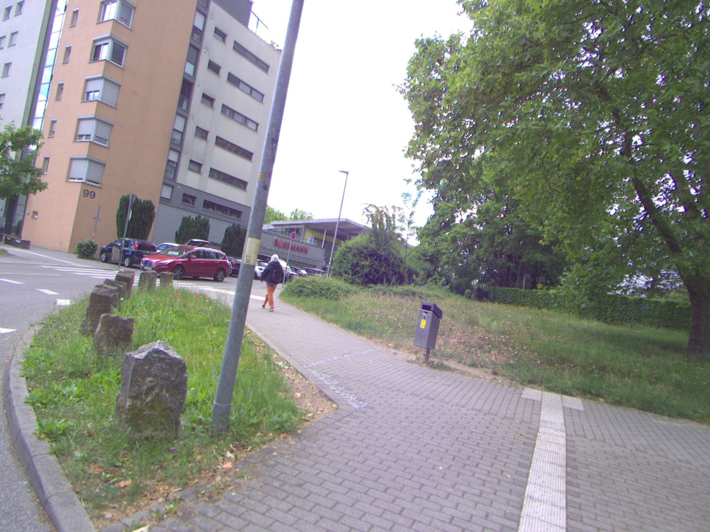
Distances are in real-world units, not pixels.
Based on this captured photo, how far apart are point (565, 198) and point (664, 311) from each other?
11.1 metres

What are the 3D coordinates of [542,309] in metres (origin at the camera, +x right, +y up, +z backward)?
(11.06, -2.49, -25.02)

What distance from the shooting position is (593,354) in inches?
368

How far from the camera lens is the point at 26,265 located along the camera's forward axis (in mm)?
17841

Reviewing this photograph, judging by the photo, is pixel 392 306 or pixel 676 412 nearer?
pixel 676 412

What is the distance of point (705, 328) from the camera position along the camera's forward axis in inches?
488

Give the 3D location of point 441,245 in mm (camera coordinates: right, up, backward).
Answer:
(6416, 1471, -32045)

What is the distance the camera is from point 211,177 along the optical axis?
39153 mm

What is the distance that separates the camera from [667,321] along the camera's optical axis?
61.4 feet

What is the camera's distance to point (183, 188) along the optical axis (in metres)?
37.0

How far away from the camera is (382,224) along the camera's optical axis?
23.8m

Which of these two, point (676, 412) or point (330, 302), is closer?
point (676, 412)

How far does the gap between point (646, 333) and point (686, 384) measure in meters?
9.54

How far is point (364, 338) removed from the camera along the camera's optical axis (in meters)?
10.8

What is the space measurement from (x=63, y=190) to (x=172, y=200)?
277 inches

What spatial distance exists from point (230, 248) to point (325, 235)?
58.8 feet

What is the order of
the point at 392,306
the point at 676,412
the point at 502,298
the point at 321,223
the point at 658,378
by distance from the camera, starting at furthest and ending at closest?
the point at 321,223, the point at 502,298, the point at 392,306, the point at 658,378, the point at 676,412

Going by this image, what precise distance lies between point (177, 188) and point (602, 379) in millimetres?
34993

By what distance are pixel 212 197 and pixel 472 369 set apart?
34983 millimetres

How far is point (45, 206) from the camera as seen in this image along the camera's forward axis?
33.6 metres

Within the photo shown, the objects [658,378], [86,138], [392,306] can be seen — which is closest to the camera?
[658,378]

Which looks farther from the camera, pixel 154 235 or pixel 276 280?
pixel 154 235

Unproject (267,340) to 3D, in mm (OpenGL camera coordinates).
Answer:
(-1628, -1362, -8377)
